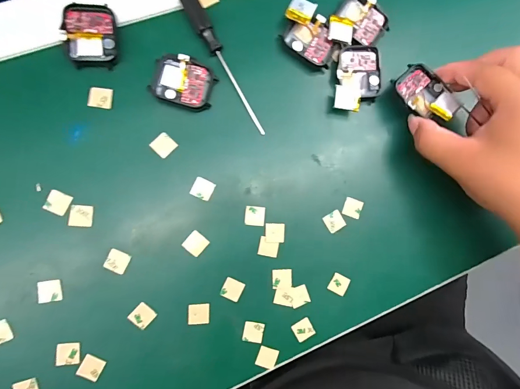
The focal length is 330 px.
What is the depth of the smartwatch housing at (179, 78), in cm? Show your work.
Endpoints: (156, 62), (217, 81)
True span ≈ 5.0 cm
Span in the image = √((217 - 156)² + (81 - 62)²) = 64 px
Distance from the camera = focal length × true span / span in the image = 330 × 5.0 / 64 = 25.8 cm
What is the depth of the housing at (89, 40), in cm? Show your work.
Endpoints: (80, 3), (80, 68)
True span ≈ 4.9 cm
Span in the image = 68 - 3 = 65 px
Distance from the camera = focal length × true span / span in the image = 330 × 4.9 / 65 = 24.9 cm
